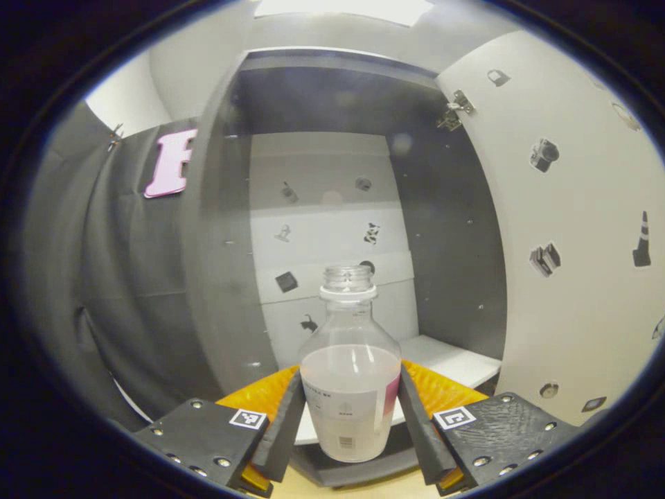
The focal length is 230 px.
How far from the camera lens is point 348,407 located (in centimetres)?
9.1

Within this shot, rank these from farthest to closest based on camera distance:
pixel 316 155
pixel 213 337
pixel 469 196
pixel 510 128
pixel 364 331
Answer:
1. pixel 316 155
2. pixel 469 196
3. pixel 510 128
4. pixel 213 337
5. pixel 364 331

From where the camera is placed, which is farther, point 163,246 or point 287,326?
point 163,246

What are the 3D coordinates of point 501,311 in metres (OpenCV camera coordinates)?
(0.269, 0.114, 0.266)

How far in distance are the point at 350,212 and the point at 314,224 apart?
0.304ft

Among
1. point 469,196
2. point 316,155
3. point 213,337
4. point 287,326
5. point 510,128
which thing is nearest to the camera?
point 213,337

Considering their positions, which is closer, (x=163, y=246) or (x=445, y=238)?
(x=445, y=238)

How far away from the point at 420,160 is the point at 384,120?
0.154 m

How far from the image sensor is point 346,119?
446mm

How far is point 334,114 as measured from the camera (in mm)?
412

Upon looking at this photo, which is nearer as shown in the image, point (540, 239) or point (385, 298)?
point (540, 239)

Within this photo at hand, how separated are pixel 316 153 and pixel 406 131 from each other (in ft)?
0.773

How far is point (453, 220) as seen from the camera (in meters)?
0.367

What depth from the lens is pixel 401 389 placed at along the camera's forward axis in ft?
0.334

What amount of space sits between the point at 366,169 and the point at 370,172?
1.5cm

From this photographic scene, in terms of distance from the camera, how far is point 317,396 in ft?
0.319

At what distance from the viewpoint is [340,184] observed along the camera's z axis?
521 mm

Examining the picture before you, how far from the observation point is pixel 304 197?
0.495 meters

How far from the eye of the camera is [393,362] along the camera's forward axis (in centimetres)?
10.3

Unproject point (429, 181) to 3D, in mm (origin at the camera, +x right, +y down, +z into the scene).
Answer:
(202, -166, 417)

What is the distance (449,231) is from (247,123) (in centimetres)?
49.8

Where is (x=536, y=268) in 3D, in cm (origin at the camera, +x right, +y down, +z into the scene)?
(27.1, 2.8, 20.1)

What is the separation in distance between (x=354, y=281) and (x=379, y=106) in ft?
1.508
